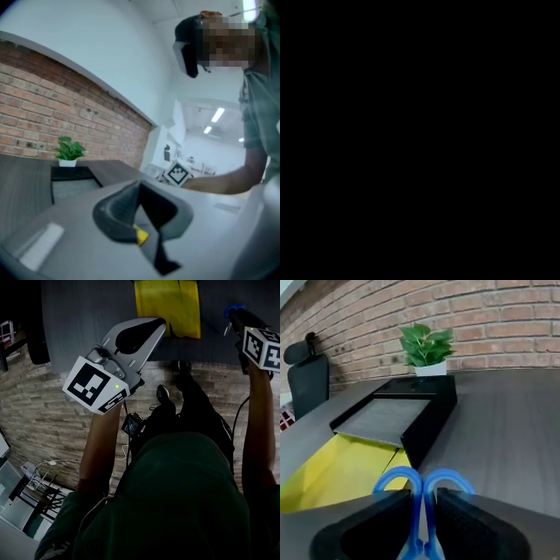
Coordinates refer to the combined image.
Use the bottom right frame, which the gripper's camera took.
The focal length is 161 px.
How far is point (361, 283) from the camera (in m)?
0.58
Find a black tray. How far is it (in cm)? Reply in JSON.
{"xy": [399, 417], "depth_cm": 30.8}
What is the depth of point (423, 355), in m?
0.45
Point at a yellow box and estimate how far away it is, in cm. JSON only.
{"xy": [328, 476], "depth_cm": 27.0}
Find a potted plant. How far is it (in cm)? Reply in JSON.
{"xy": [427, 348], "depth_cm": 42.8}
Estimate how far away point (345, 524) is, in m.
0.06
